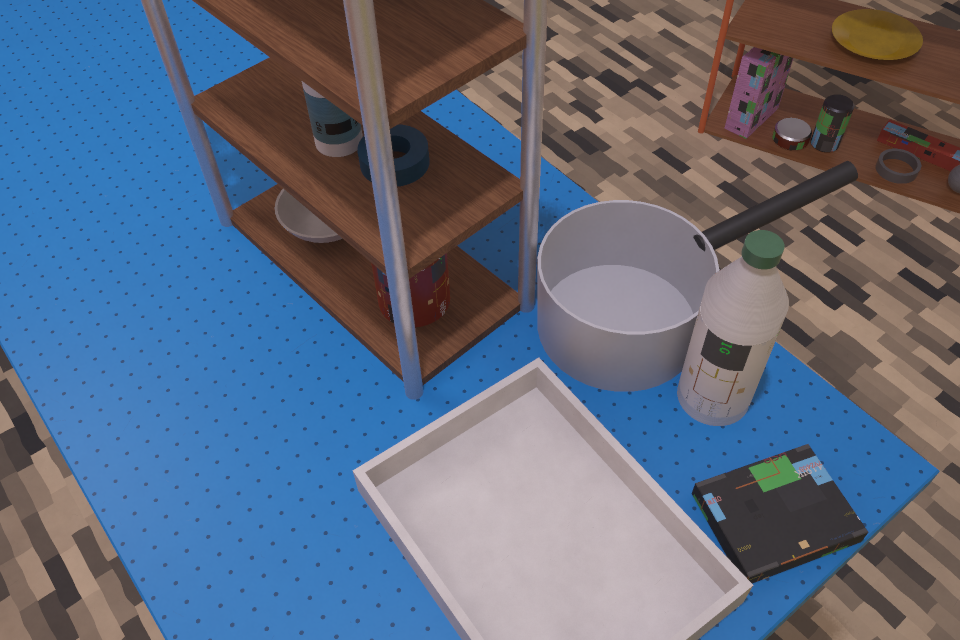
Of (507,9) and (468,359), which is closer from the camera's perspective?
(468,359)

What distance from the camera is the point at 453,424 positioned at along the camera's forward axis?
0.801 m

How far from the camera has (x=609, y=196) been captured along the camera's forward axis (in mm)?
1999

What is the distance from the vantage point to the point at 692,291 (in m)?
0.897

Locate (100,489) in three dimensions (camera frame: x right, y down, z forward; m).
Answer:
(-0.345, 0.154, 0.798)

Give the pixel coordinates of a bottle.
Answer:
(734,333)

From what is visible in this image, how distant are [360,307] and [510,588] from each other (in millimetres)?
332

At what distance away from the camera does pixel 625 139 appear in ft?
6.953

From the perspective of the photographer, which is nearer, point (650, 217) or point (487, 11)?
point (487, 11)

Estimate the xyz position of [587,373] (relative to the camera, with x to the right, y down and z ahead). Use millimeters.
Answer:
(103, 51, 842)

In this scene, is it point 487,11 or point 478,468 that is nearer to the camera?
point 487,11

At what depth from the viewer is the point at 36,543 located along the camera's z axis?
1502mm

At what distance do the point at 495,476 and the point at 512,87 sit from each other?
163.7 centimetres

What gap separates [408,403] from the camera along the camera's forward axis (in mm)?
849

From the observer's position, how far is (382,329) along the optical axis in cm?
89.1

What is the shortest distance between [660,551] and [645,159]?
1.466m

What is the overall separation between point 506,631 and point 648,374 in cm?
27.2

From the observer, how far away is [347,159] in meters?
0.814

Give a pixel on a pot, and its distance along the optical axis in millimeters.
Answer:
[640,283], 932 millimeters
